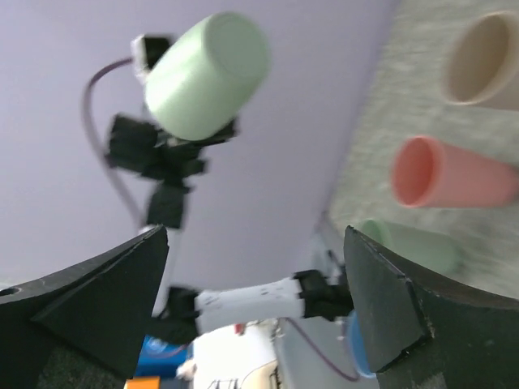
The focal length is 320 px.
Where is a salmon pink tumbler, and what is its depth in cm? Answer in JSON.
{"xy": [439, 174], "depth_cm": 34.3}
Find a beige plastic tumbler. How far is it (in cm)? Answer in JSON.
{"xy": [482, 69], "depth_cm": 34.3}
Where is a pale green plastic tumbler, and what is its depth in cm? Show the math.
Pixel: (433, 250)
Edge pixels: (366, 219), (460, 262)
Apparent span = sqrt((460 - 366)^2 + (262 - 219)^2) = 103 px
Real span ≈ 14.9 cm
Depth = focal length * real span / apparent span = 320 * 14.9 / 103 = 46.3 cm
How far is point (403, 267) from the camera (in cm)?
9.4
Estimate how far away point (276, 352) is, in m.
1.161
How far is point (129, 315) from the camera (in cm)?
10.6
